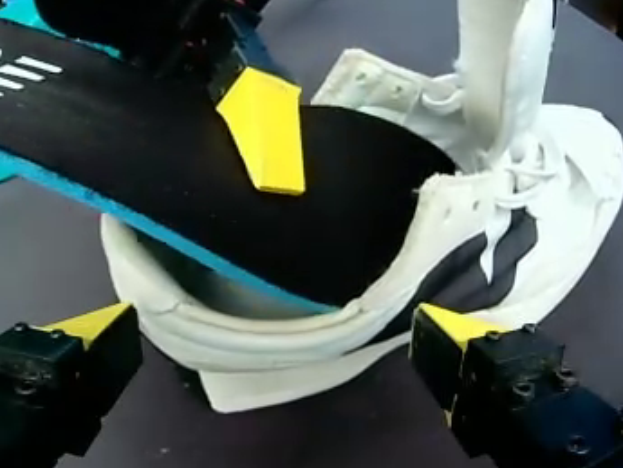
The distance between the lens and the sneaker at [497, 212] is 5 inches.
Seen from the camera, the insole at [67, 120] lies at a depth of 3 inches.
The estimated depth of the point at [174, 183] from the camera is 4 inches.
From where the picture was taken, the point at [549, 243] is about 6 inches away.
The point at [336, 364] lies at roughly 7 inches from the camera.
